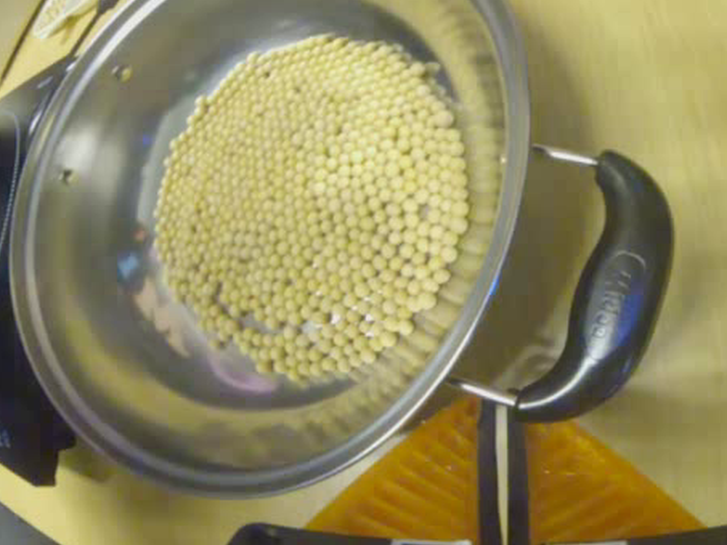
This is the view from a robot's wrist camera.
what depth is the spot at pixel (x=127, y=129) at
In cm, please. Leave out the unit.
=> 28.4
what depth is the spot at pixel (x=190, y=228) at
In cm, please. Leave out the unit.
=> 27.5
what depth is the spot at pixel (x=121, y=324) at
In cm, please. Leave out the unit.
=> 26.7
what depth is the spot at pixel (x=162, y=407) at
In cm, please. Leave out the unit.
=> 23.0
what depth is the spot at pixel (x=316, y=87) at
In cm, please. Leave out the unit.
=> 25.1
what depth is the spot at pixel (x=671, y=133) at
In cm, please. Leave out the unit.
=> 18.2
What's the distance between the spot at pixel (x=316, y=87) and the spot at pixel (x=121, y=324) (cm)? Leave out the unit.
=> 18.1
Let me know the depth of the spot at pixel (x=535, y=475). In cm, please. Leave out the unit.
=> 10.6
